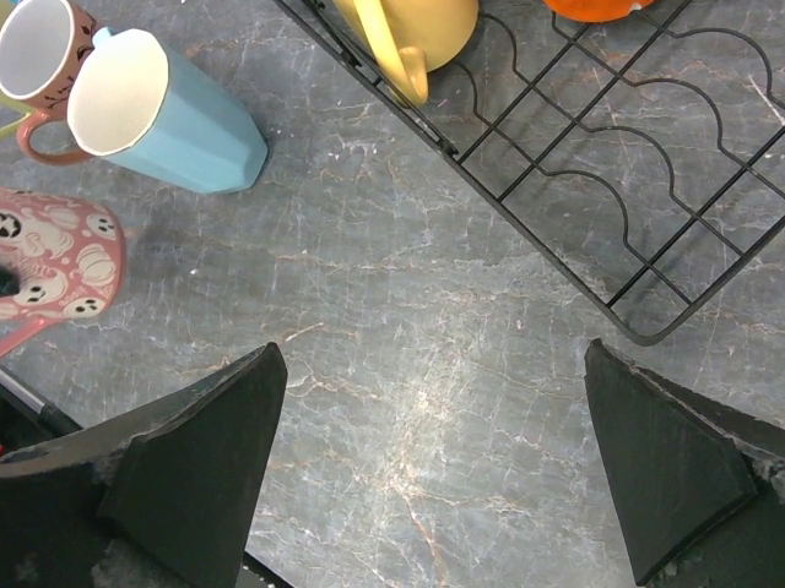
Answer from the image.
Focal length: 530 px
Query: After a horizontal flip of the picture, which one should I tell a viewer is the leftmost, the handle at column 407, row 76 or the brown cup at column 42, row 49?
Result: the handle
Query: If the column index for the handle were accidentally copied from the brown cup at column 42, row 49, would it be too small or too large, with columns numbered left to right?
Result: too small
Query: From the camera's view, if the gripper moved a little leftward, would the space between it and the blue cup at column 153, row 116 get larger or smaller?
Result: smaller
